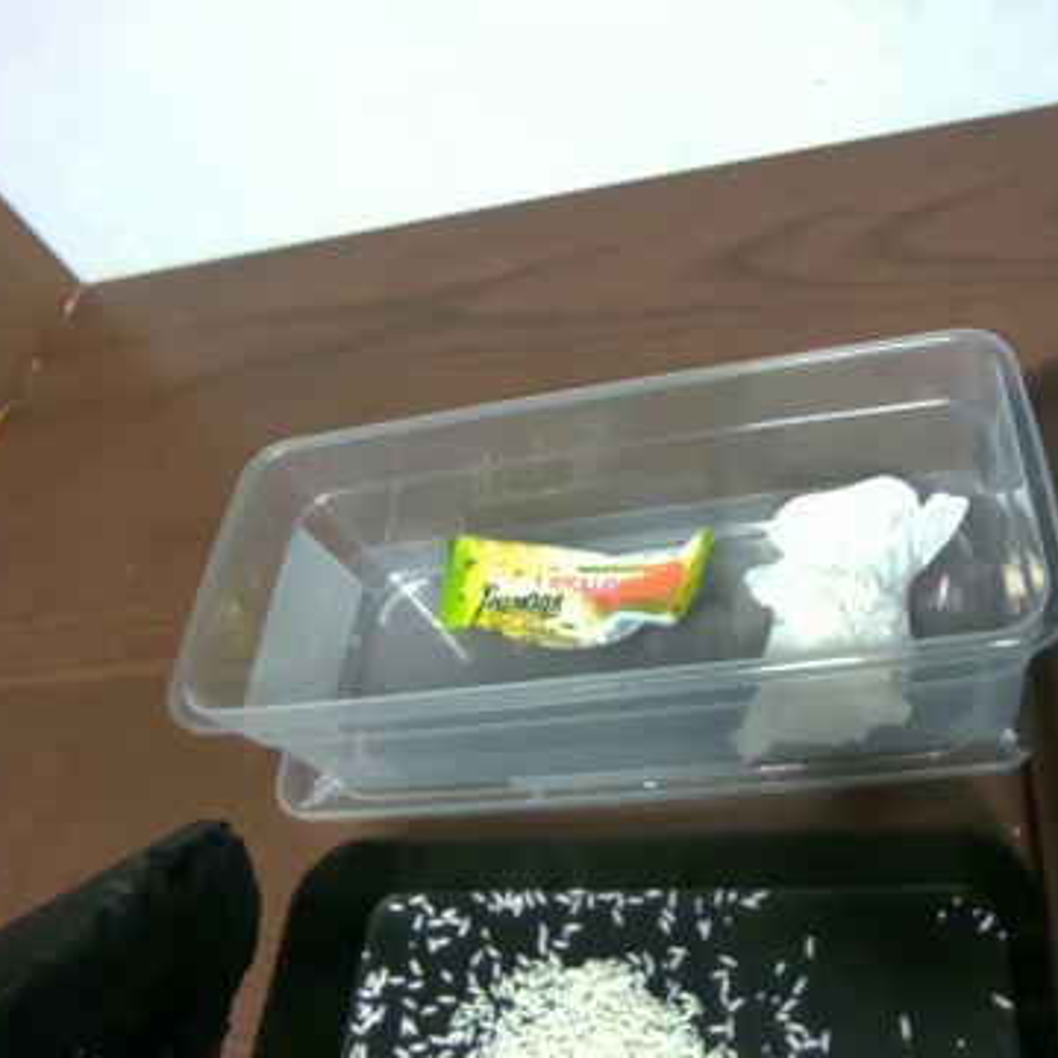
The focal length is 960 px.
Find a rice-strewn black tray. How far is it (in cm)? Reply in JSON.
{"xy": [912, 906], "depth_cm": 34.0}
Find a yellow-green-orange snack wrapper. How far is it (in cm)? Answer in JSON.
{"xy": [559, 598], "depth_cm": 42.6}
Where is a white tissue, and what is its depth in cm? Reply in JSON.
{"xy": [859, 533], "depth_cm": 39.5}
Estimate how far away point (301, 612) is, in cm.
41.6
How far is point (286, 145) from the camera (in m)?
0.634
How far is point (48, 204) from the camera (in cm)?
68.6
